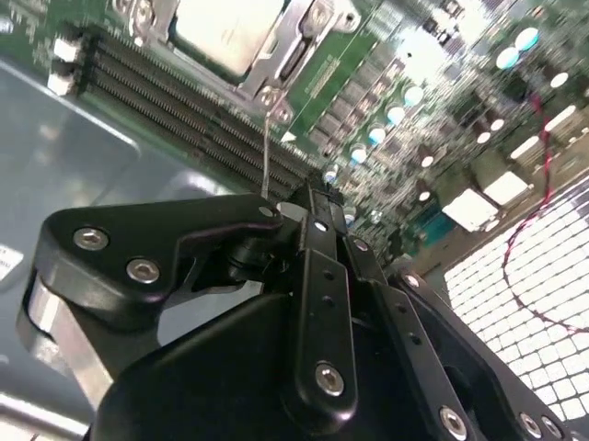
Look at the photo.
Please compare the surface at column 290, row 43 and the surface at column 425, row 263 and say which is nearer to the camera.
surface at column 290, row 43

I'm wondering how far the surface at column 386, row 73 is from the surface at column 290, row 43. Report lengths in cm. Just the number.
4.8

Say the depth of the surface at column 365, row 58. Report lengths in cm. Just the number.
17.3

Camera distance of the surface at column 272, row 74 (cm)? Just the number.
18.0

